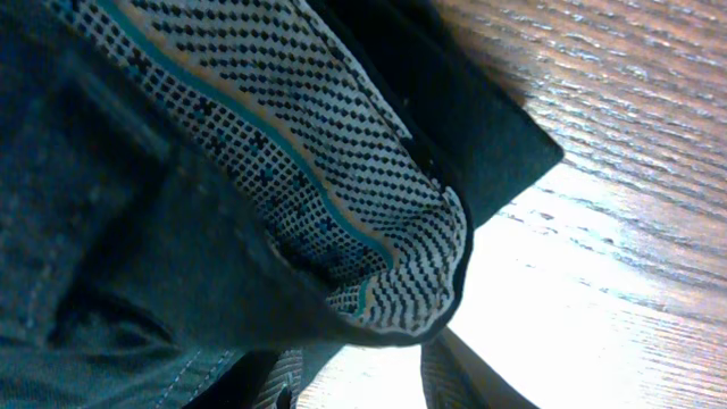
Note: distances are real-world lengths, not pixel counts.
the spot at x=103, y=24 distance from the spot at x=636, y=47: 10.3 centimetres
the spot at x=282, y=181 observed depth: 8.3 centimetres
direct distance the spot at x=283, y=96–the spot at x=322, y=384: 9.9 centimetres
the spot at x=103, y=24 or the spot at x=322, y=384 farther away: The spot at x=322, y=384
